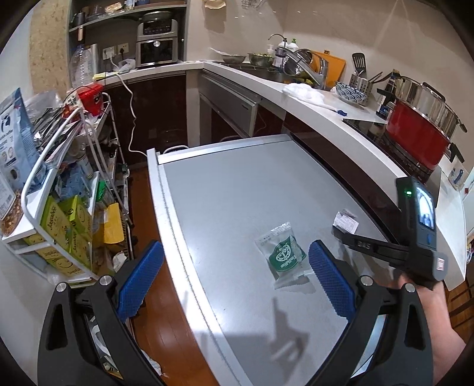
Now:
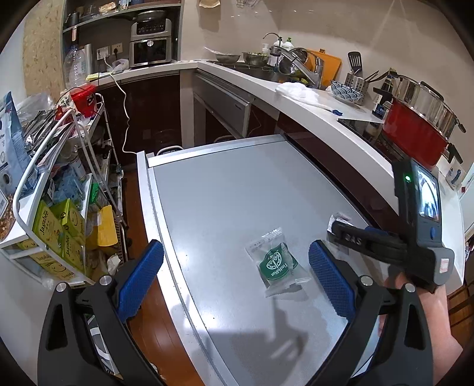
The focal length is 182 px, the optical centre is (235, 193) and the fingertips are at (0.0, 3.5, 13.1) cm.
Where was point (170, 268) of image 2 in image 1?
[182, 261]
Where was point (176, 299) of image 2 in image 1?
[188, 290]
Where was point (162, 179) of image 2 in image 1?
[172, 175]
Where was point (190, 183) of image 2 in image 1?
[200, 179]
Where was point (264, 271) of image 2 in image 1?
[273, 263]
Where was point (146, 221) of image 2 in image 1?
[158, 215]
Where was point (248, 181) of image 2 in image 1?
[257, 178]
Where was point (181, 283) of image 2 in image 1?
[192, 276]
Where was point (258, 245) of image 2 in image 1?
[267, 239]
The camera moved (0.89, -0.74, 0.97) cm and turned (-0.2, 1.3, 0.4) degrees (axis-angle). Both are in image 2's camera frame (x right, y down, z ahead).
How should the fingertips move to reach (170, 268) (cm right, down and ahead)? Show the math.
Match in image 1: (182, 261)
Lens distortion: too large to triangulate
Depth ≈ 20.7 cm
Right of the camera ≈ -8.2 cm
Down from the camera ≈ 9.4 cm
From the fingertips = (right, down, depth) - fingertips = (-8.2, 9.4, 20.7) - (0.0, 3.5, 13.1) = (-8.2, 5.9, 7.6) cm
Would the fingertips close on that exact spot? no
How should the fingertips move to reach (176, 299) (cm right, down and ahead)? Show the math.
Match in image 1: (188, 290)
Lens distortion: too large to triangulate
Depth ≈ 17.4 cm
Right of the camera ≈ -6.7 cm
Down from the camera ≈ 11.9 cm
From the fingertips = (right, down, depth) - fingertips = (-6.7, 11.9, 17.4) - (0.0, 3.5, 13.1) = (-6.7, 8.4, 4.3) cm
Would the fingertips close on that exact spot? no
